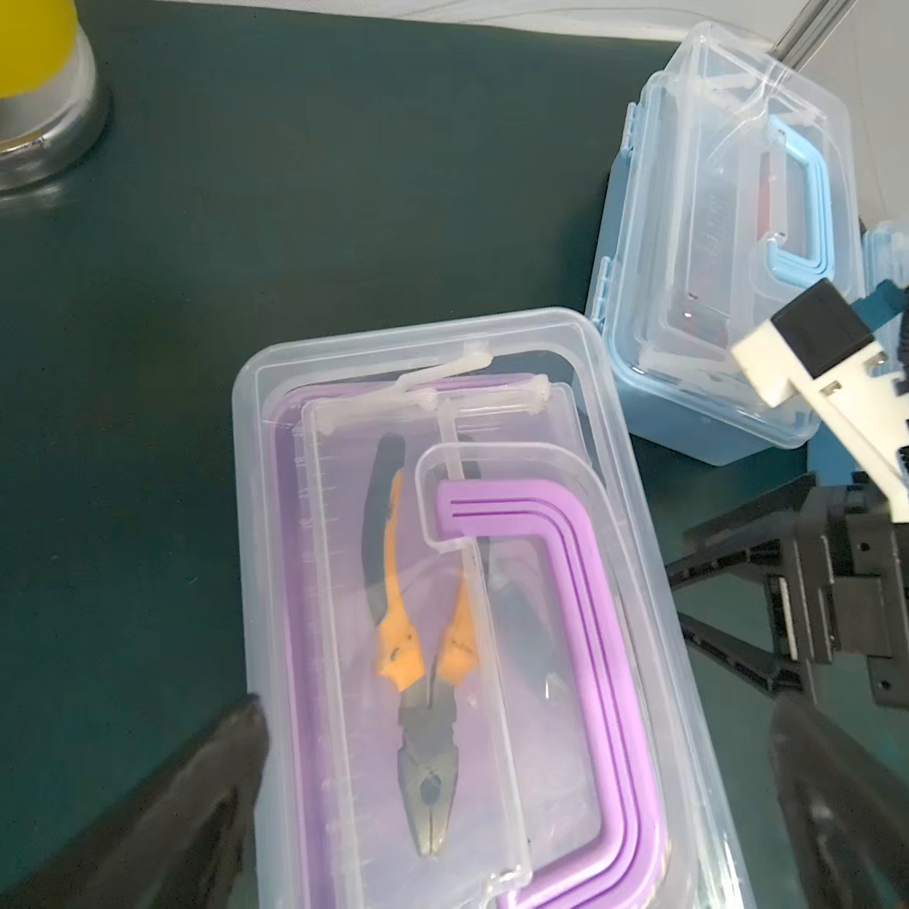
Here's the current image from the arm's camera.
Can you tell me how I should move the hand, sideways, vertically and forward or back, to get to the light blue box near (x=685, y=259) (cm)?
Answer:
9.5 cm right / 4.4 cm up / 24.2 cm forward
